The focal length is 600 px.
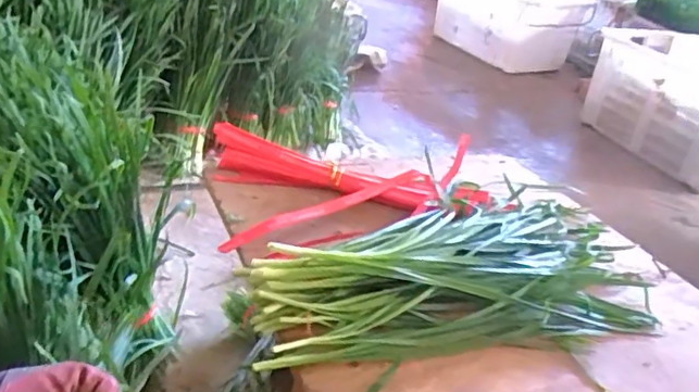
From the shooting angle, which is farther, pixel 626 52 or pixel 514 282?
pixel 626 52

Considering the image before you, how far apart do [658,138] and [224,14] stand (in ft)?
5.326

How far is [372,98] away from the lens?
2293 mm

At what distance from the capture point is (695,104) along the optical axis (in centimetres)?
208.2

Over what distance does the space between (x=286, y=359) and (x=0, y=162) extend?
463 mm

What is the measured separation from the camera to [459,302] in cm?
60.8

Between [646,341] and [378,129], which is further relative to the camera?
[378,129]

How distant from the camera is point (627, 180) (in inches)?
86.83

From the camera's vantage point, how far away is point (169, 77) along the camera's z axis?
4.862ft

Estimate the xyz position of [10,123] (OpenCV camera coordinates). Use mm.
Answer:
(-428, -92, 757)

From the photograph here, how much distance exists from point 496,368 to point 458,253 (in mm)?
129

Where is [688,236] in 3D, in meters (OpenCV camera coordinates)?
(1.022, 0.121, 1.839)

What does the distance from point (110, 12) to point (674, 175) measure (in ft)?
6.393

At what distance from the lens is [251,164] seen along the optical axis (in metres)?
0.796

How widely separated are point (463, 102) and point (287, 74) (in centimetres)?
101.9

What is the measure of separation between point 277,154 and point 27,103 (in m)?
0.353

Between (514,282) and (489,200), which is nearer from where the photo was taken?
(514,282)

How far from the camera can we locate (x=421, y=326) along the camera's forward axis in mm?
572

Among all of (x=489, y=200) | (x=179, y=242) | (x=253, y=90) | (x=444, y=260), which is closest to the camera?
(x=444, y=260)

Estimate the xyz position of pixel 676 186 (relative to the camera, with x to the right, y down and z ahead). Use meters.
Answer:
(1.140, -0.034, 2.125)

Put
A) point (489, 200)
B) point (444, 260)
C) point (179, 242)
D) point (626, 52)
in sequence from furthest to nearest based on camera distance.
point (626, 52) → point (179, 242) → point (489, 200) → point (444, 260)

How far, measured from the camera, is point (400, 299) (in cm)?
58.0

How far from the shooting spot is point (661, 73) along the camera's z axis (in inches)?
86.98
